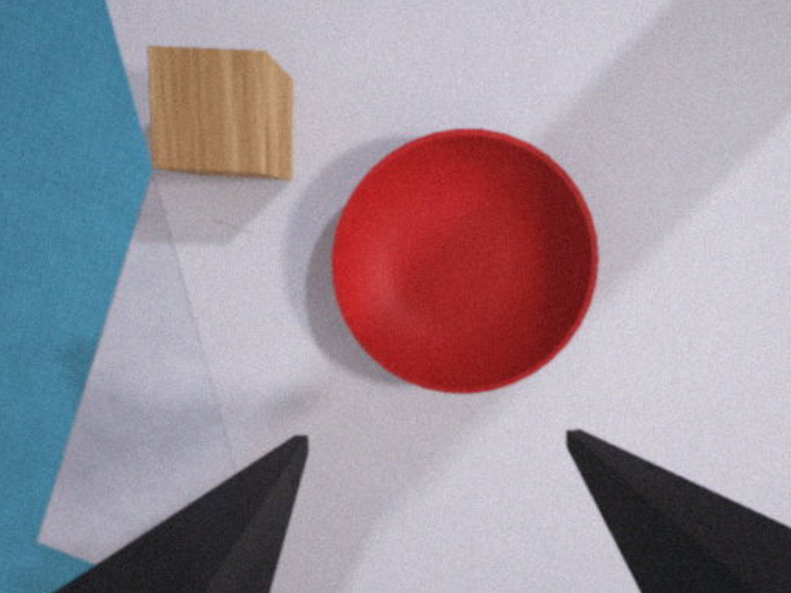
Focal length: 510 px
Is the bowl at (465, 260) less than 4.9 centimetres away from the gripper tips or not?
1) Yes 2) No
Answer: 2) No
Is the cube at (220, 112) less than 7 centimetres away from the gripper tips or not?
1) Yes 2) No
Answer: 2) No
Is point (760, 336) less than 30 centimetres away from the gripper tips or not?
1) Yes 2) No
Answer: 1) Yes
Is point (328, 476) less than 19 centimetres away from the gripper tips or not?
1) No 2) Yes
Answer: 2) Yes
